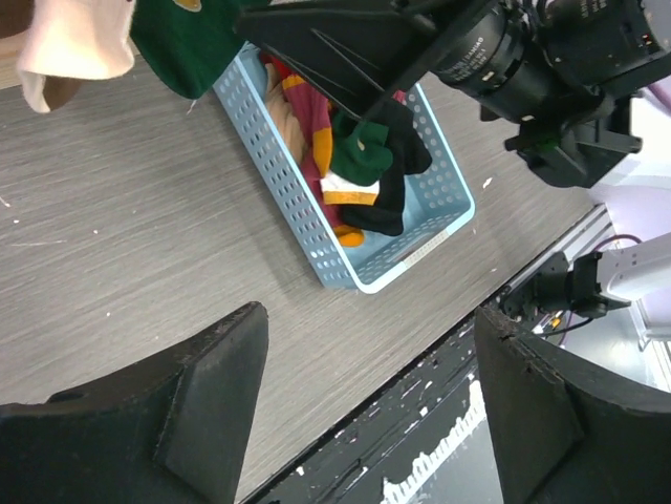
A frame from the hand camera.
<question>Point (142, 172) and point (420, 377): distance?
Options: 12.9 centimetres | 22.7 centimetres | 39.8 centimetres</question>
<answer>39.8 centimetres</answer>
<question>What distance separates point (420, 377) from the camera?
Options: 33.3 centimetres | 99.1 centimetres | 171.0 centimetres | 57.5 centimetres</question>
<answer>57.5 centimetres</answer>
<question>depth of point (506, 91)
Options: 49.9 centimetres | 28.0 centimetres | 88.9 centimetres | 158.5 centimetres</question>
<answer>28.0 centimetres</answer>
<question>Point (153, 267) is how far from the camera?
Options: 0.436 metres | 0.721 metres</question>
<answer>0.436 metres</answer>
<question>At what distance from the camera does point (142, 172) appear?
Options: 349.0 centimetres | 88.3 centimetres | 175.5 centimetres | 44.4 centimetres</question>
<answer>44.4 centimetres</answer>
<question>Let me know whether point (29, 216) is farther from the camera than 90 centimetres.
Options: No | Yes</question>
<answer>No</answer>
